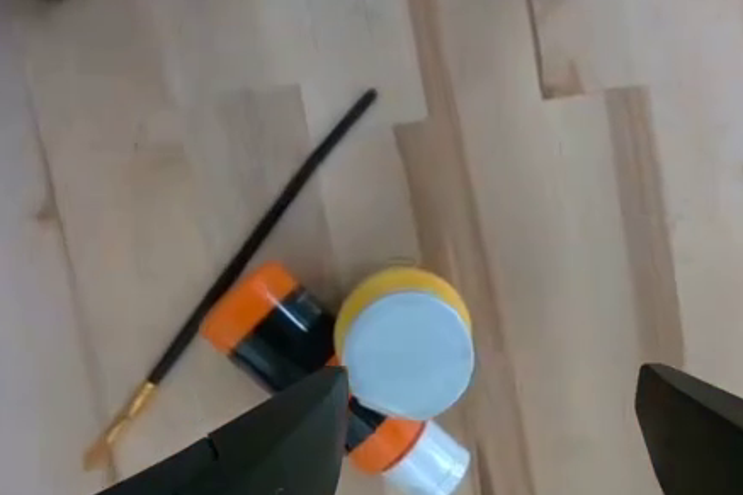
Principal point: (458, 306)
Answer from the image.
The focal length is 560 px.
Taking the camera as the origin, where is the paint bottle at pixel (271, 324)? Express it as x, y, z in inches along x right, y down, z forward.

-2.3, 0.3, 6.9

